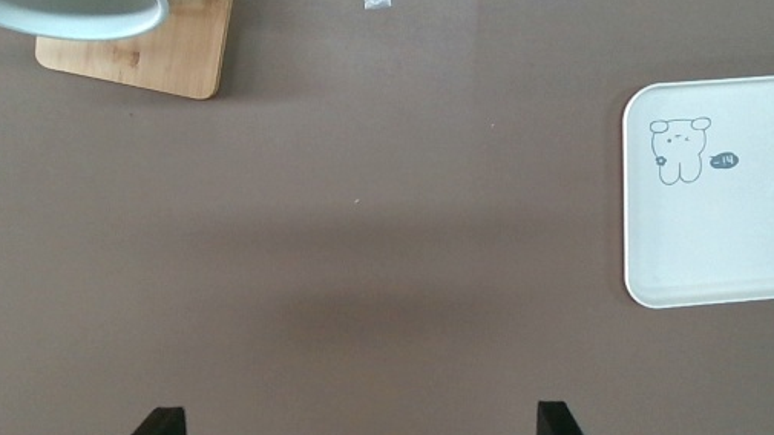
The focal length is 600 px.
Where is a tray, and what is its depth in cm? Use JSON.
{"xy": [757, 175], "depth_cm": 57.2}
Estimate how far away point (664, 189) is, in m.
0.571
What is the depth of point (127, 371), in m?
0.580
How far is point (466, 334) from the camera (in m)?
0.585
